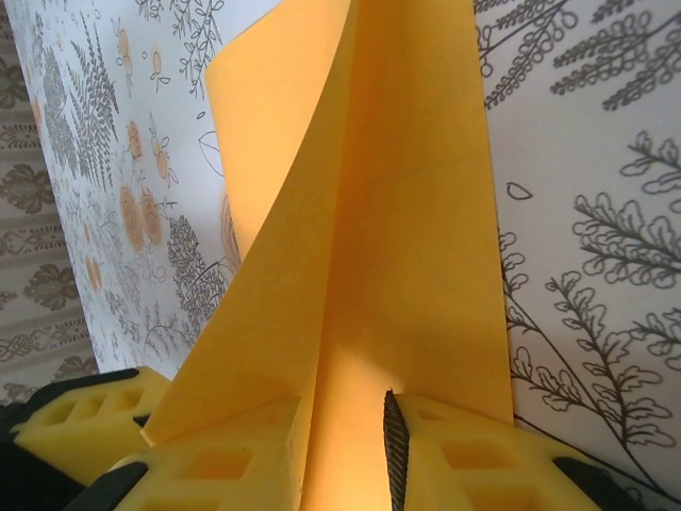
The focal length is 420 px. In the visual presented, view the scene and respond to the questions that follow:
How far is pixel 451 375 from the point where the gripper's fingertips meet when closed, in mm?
26

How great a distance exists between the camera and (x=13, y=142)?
55.2 centimetres

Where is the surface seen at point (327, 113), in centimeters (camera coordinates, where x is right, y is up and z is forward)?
(-0.3, 2.9, 8.4)

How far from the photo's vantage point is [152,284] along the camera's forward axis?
0.243 metres

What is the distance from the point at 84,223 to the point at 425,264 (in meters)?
0.395

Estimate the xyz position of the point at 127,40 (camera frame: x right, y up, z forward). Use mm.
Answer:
(-98, 97, 186)

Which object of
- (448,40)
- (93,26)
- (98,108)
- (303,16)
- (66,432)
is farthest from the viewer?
(98,108)

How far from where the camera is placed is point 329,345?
0.111 m

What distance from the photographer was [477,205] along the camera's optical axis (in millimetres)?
70

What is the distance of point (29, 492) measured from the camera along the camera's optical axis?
13.7 centimetres

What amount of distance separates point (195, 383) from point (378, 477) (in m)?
0.059

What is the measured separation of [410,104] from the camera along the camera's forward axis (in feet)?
0.249

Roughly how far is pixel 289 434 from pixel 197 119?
0.389ft

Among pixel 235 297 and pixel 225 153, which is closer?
pixel 235 297

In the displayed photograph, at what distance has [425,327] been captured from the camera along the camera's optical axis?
0.276ft

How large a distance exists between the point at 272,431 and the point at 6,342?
670mm

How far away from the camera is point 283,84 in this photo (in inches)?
4.07

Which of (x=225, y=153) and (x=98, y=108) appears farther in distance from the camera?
(x=98, y=108)

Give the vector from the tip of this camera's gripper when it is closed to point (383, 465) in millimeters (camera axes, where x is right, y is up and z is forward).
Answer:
(9, -18, 13)

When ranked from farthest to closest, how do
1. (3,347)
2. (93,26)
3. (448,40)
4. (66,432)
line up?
(3,347), (93,26), (66,432), (448,40)

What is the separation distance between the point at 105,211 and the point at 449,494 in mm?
316

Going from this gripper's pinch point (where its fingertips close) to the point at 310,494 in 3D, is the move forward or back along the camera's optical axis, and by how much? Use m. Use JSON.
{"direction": "forward", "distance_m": 0.038}

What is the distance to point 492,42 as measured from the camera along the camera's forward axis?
6.3 centimetres

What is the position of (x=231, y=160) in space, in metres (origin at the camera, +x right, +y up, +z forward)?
(-0.035, 0.030, 0.130)

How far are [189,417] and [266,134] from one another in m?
0.073

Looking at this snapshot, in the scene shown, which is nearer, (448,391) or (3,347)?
(448,391)

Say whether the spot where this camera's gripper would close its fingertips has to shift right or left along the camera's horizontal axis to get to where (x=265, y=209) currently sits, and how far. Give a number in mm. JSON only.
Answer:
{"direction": "left", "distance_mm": 24}
